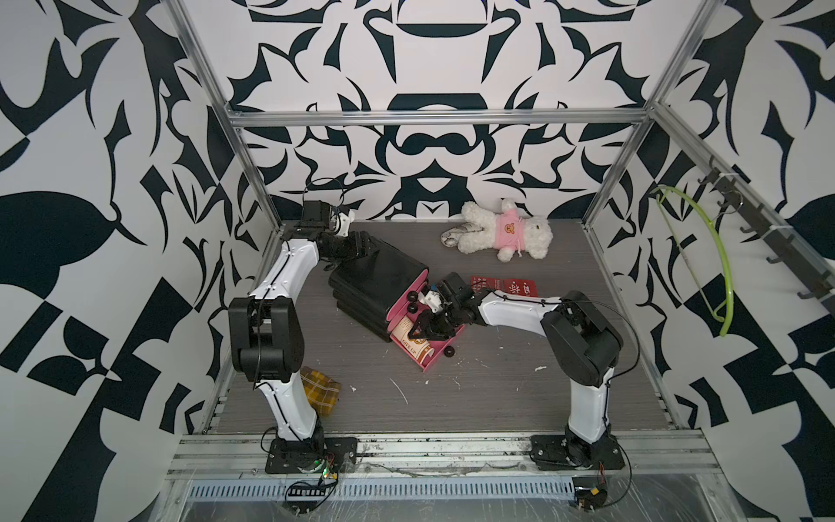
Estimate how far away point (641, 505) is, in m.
0.697
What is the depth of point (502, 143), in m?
1.030
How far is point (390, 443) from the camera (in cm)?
77.6
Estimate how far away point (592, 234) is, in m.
1.264
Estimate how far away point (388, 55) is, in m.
0.831
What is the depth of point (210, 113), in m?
0.896
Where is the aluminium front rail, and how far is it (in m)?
(195, 455), 0.767 m
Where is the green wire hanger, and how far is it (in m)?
(730, 312), 0.671 m
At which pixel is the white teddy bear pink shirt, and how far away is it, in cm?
(512, 231), 109.3 cm
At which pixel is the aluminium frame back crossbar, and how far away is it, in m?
(303, 116), 0.947 m
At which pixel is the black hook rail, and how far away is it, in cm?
(792, 253), 55.9 cm
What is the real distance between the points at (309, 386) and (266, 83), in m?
0.807
